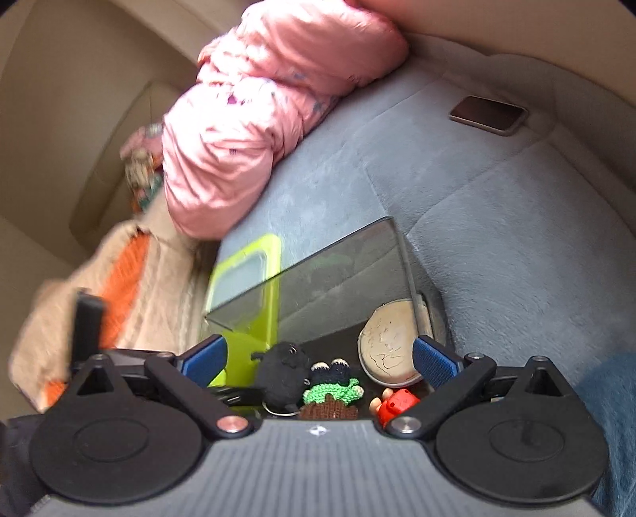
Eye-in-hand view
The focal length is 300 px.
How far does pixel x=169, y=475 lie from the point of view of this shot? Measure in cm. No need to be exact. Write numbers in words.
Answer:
Four centimetres.
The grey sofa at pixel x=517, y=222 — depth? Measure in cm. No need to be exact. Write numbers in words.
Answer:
Twenty-eight centimetres.
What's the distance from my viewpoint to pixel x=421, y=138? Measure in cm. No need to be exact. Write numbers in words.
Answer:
Forty-seven centimetres.
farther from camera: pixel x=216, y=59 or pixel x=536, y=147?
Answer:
Pixel x=216, y=59.
